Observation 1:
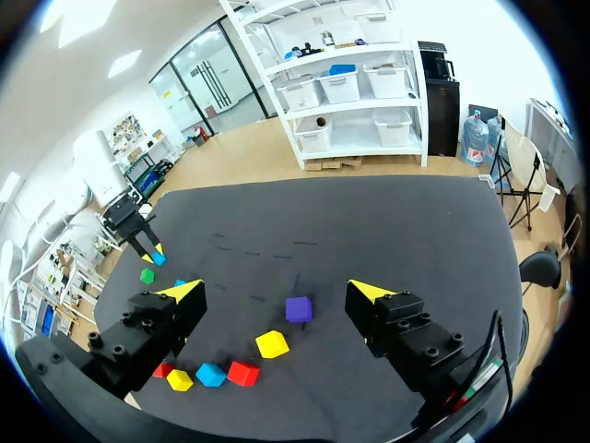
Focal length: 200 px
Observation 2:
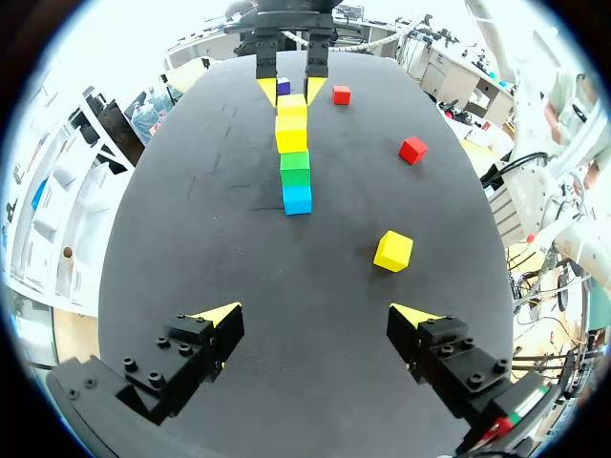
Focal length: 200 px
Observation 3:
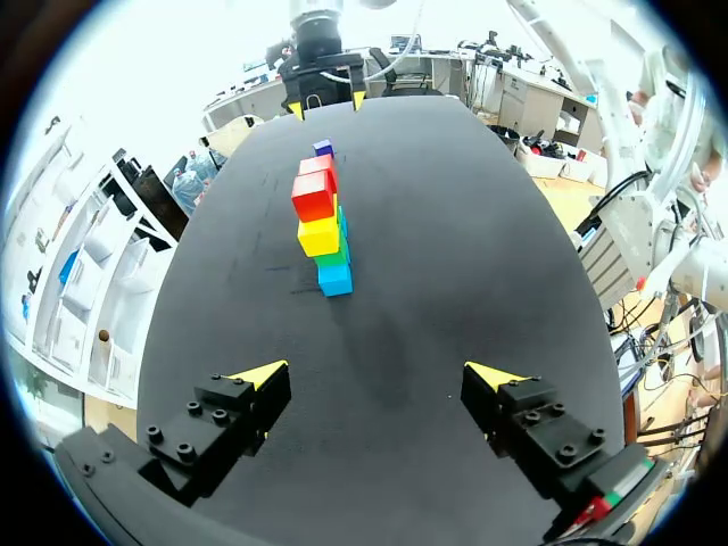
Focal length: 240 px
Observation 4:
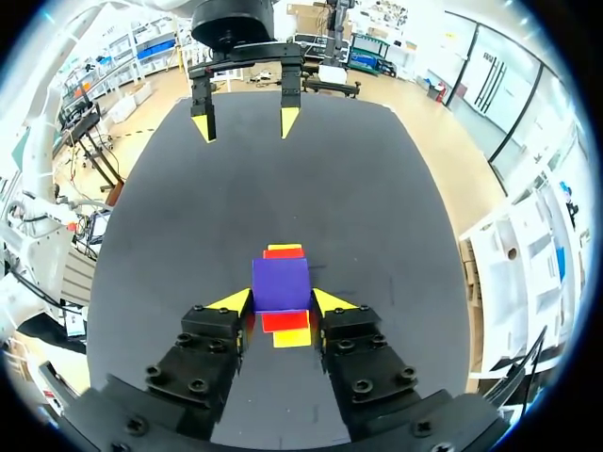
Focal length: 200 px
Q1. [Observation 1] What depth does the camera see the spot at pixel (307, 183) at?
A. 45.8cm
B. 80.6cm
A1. A. 45.8cm

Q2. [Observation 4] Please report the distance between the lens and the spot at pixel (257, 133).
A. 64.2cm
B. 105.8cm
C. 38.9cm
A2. C. 38.9cm

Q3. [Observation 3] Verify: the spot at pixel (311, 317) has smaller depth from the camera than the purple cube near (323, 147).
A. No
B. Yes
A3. B. Yes

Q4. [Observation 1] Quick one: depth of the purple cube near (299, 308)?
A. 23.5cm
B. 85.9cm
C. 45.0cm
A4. A. 23.5cm

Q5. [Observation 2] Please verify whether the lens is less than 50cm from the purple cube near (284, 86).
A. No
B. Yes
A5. B. Yes

